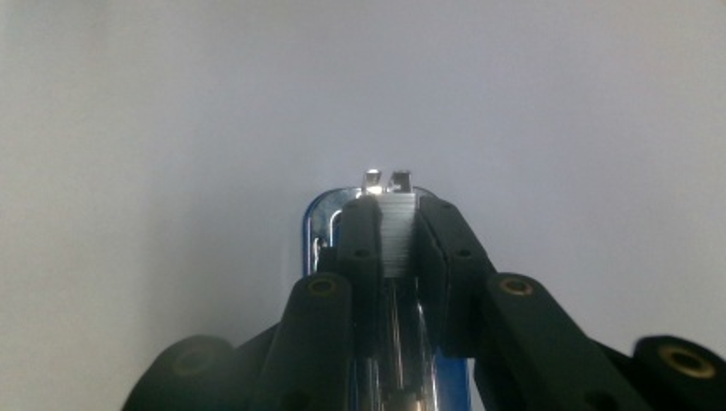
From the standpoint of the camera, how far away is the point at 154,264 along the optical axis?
0.467 feet

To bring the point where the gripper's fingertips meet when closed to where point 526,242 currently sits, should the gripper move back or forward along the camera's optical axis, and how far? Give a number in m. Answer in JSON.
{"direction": "forward", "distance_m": 0.042}

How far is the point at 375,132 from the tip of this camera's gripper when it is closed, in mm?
67

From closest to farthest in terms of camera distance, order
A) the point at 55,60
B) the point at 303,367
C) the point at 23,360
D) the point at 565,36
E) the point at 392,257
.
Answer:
the point at 303,367 < the point at 392,257 < the point at 23,360 < the point at 55,60 < the point at 565,36

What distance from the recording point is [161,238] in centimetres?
14.6

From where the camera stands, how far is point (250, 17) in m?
0.184

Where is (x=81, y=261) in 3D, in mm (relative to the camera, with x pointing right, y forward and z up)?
(-107, 141, -22)

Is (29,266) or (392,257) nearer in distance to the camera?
(392,257)

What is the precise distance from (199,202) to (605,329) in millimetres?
169

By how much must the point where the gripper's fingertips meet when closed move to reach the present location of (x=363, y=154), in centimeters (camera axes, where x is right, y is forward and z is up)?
(-0.8, 5.1, 2.8)

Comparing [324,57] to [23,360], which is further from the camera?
[324,57]

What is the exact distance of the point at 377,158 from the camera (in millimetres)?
163

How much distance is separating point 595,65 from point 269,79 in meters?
0.162

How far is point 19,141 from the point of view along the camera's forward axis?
0.510 feet

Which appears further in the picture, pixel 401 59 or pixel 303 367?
pixel 401 59

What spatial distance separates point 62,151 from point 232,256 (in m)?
0.087

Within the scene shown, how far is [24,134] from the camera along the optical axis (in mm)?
157

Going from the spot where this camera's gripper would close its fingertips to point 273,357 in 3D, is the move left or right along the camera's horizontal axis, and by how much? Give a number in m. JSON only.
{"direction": "left", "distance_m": 0.021}

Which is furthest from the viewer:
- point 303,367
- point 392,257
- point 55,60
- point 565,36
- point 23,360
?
point 565,36

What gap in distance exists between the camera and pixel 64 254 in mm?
142

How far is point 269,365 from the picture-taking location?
5.1 centimetres

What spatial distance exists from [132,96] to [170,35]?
0.121 feet

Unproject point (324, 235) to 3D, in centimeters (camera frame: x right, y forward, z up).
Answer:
(-1.2, 12.1, -1.0)

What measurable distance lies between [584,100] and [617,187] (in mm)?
46

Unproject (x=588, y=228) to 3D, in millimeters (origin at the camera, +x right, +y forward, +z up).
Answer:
(97, 158, -10)

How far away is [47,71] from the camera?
0.167m

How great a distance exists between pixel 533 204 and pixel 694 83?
115 millimetres
